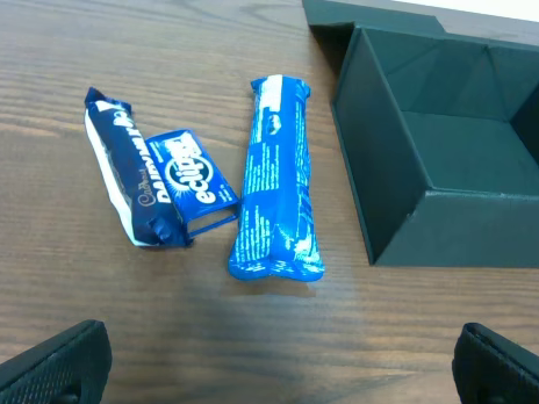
remaining stroke from the gripper tips to the blue packet near (x=274, y=249):
117 millimeters
end effector lateral offset to the blue packet near (x=274, y=249):
left: 2 millimeters
